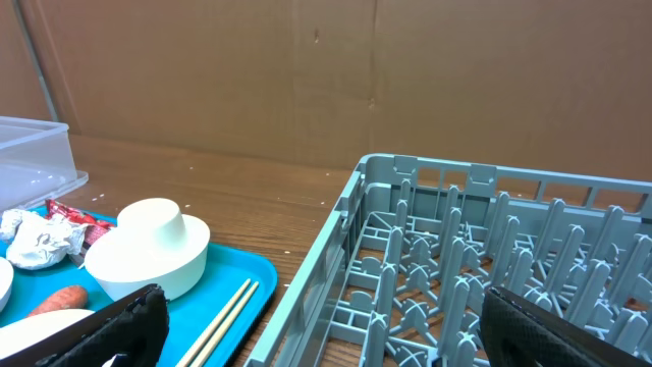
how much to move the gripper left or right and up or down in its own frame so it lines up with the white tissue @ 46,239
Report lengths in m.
left: 0.313 meters; down: 0.140 meters
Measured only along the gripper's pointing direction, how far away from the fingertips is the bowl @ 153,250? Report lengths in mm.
192 millimeters
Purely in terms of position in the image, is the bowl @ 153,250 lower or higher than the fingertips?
higher
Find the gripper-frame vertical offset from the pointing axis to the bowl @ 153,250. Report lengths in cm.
down: 12.3 centimeters
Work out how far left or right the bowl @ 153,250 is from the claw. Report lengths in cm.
left: 16.7 centimeters
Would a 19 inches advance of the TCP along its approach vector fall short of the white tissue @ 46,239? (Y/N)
N
